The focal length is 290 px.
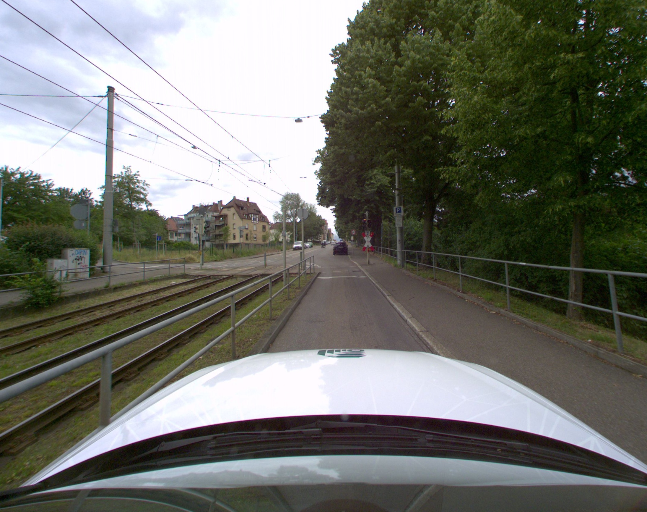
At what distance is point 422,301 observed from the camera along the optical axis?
682 centimetres

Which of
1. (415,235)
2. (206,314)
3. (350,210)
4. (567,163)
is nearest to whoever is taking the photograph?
(567,163)

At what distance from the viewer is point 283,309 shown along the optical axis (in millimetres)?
6689

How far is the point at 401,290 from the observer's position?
852 cm

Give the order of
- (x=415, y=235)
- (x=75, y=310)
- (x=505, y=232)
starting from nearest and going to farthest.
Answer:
(x=505, y=232)
(x=75, y=310)
(x=415, y=235)

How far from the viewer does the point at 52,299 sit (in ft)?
32.0

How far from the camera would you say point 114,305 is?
34.0 ft

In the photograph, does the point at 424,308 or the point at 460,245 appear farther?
the point at 460,245

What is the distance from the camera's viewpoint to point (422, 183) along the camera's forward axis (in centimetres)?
1079

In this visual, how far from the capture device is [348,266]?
20183 millimetres

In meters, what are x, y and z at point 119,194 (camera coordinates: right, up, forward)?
(-36.63, 11.04, 53.16)

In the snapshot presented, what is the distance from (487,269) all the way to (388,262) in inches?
474

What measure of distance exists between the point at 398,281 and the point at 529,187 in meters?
5.58

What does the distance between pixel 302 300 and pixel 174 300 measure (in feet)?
18.8

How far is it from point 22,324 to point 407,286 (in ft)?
36.0

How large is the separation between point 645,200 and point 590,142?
120 centimetres

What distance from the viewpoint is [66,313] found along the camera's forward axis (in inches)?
342

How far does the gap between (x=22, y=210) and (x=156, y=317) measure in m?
49.8

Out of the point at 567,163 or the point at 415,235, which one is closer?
the point at 567,163

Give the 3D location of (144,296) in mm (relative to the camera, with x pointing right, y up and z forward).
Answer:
(-7015, -1559, 11782)

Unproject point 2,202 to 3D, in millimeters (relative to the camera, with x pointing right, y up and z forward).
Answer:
(-43243, 7197, 40630)

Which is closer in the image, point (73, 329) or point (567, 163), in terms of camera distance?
point (567, 163)

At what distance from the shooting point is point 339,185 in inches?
580
